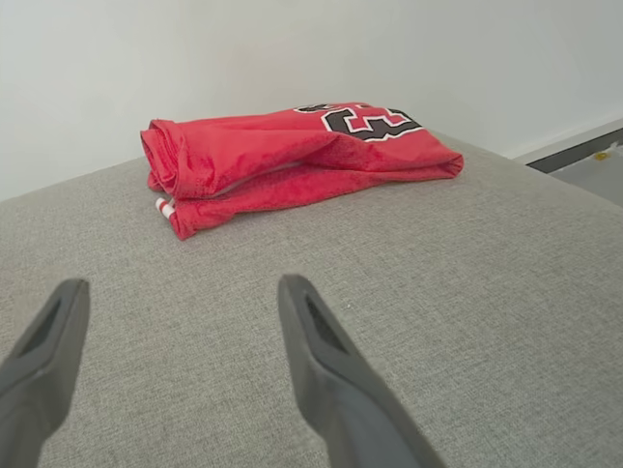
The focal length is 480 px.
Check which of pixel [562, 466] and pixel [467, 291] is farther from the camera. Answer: Pixel [467, 291].
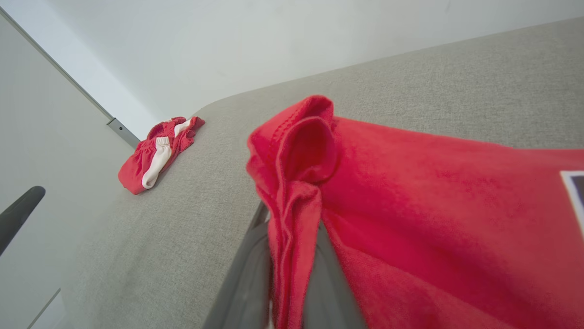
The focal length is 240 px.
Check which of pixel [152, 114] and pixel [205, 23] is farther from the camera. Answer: Pixel [152, 114].
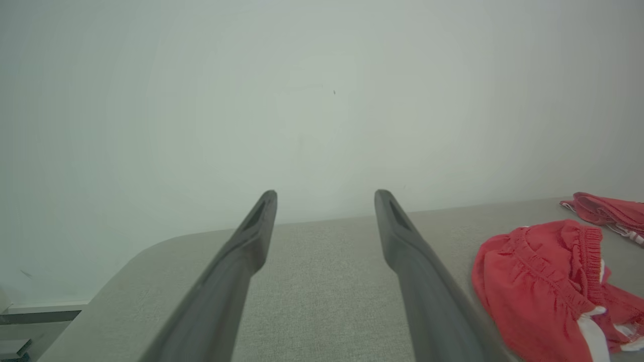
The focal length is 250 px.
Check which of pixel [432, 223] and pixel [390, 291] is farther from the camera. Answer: Pixel [432, 223].
